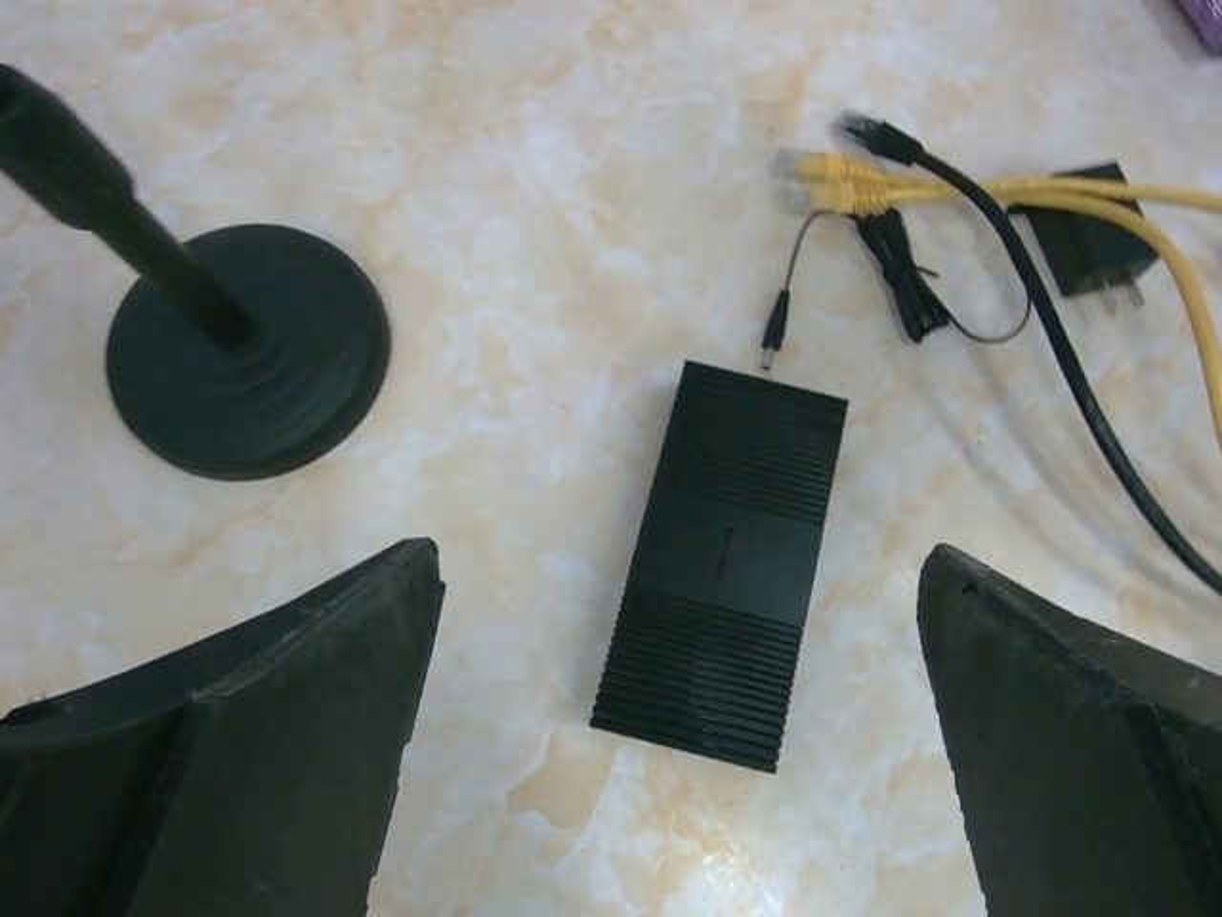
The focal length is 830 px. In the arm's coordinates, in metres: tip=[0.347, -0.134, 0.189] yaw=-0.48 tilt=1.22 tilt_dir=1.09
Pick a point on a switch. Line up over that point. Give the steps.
Switch: at (732, 562)
Spot straight below the gripper: (663, 659)
Offset right in the picture ≈ 0.024 m
Offset up in the picture ≈ 0.034 m
Picture right, in the arm's axes = (cos(yaw), sin(yaw)) = (cos(-0.48), sin(-0.48)) = (0.887, -0.462)
Picture up, in the arm's axes = (-sin(yaw), cos(yaw)) = (0.462, 0.887)
Move = offset right * picture right + offset up * picture up = 0.024 * (0.887, -0.462) + 0.034 * (0.462, 0.887) = (0.037, 0.019) m
New position = tip + move = (0.347, -0.134) + (0.037, 0.019) = (0.384, -0.115) m
Length of the move = sqrt(0.037^2 + 0.019^2) = 0.042 m
Already lined up (within 0.02 m)? 0.042 >= 0.02, so no
